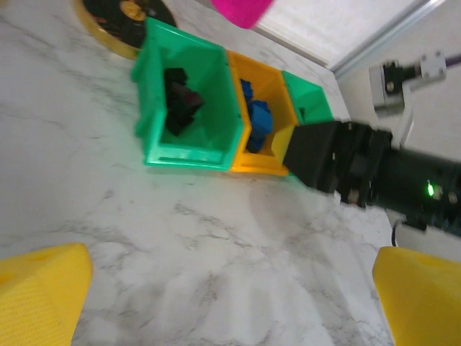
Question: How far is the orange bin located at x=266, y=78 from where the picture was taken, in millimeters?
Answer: 485 mm

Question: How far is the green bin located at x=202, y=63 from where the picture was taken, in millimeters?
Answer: 419 mm

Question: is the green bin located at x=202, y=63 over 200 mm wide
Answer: no

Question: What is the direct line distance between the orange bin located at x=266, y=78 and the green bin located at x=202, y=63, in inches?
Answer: 4.9 in

